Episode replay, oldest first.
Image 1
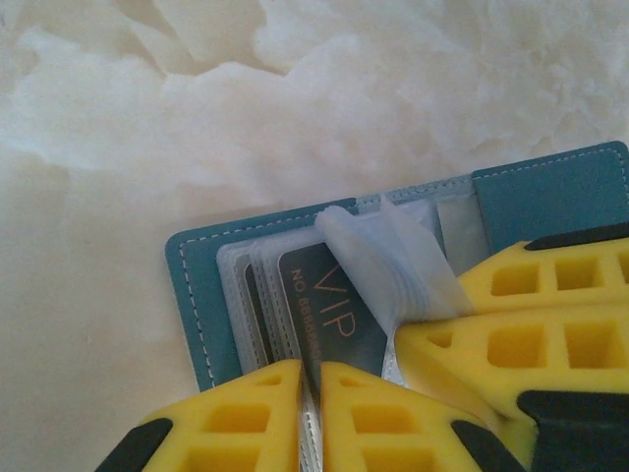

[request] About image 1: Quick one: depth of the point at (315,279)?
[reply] 9.5 centimeters
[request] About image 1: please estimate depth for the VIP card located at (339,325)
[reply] 9.6 centimeters
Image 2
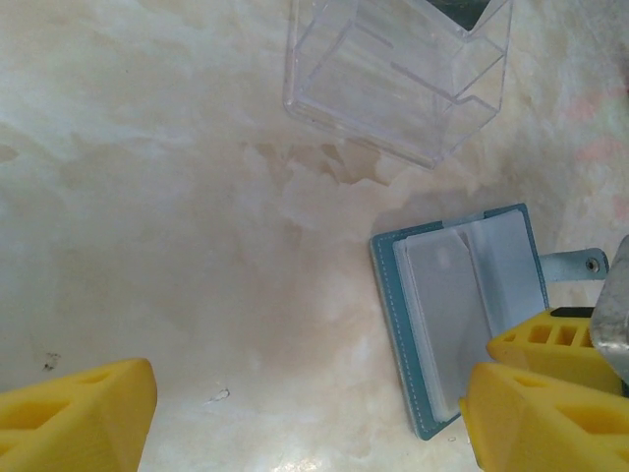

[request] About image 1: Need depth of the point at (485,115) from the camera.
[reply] 15.6 centimeters
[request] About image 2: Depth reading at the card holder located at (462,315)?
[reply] 21.2 centimeters
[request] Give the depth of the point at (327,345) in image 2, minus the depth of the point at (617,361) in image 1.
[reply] 11.1 centimeters
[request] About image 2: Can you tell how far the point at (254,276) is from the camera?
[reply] 15.9 centimeters
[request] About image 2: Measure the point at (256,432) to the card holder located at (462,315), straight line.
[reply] 12.7 centimeters
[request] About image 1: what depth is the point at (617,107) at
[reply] 21.1 centimeters
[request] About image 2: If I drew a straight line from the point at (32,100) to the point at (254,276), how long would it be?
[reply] 9.7 centimeters
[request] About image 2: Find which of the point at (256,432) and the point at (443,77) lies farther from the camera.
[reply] the point at (443,77)
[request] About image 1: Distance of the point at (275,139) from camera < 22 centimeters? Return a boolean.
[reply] true
